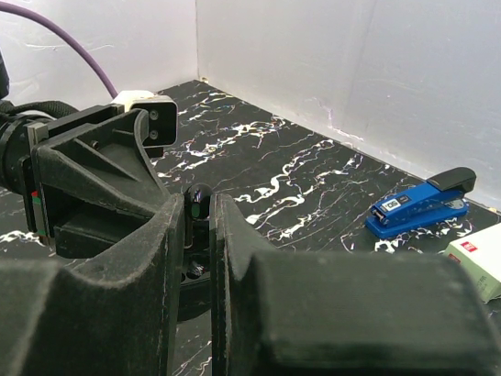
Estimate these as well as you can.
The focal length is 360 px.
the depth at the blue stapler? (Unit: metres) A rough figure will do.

0.45 metres

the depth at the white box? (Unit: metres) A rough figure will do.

0.37 metres

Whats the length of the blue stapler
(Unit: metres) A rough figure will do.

0.15 metres

